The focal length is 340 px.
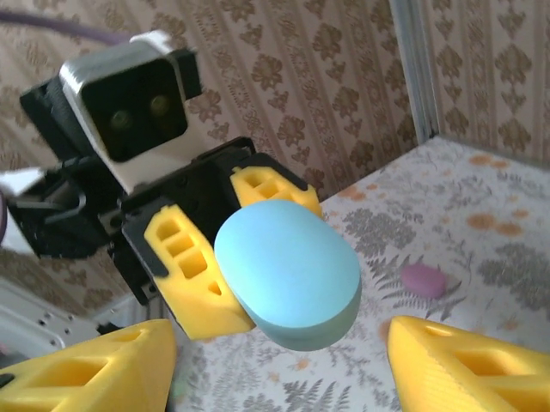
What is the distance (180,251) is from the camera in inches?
5.53

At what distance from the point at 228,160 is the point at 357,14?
0.656 m

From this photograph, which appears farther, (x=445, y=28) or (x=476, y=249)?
(x=445, y=28)

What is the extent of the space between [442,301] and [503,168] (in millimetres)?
317

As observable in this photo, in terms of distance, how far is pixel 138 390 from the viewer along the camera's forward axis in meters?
0.072

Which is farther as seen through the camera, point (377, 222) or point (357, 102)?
point (357, 102)

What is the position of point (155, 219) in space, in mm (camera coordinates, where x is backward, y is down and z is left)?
(-148, 6, 54)

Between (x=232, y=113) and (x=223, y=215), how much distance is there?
54.1cm

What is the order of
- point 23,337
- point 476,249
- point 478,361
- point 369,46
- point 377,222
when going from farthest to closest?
point 369,46 → point 377,222 → point 476,249 → point 23,337 → point 478,361

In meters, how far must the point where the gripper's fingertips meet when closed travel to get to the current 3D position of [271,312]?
0.009

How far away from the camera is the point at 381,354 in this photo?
0.425m

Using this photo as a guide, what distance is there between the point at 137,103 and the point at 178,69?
0.025 meters

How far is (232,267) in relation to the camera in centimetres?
11.5

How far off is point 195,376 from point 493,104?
727mm

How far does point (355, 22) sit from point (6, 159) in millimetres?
722

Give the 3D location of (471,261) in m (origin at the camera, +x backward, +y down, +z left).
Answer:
(-0.481, 0.080, -0.280)

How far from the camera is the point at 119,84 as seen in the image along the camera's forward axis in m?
0.139

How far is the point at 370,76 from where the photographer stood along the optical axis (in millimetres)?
753

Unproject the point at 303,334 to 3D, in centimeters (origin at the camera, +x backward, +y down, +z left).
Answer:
(-10.0, 3.8, -0.8)

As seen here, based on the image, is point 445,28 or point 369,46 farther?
point 369,46

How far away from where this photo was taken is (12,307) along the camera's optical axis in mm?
380

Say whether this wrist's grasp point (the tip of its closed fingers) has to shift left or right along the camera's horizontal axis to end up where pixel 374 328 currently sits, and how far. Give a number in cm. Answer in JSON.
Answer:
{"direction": "right", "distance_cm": 13.2}

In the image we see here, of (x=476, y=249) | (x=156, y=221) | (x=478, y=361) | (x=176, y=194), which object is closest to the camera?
(x=478, y=361)

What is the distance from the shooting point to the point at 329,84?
73.1 cm

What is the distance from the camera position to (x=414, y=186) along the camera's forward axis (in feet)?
2.198

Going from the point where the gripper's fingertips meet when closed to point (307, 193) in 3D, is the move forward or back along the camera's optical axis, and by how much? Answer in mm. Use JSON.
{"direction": "forward", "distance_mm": 61}

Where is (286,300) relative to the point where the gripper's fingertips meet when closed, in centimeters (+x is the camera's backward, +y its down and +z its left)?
(-0.9, -0.7, -0.2)
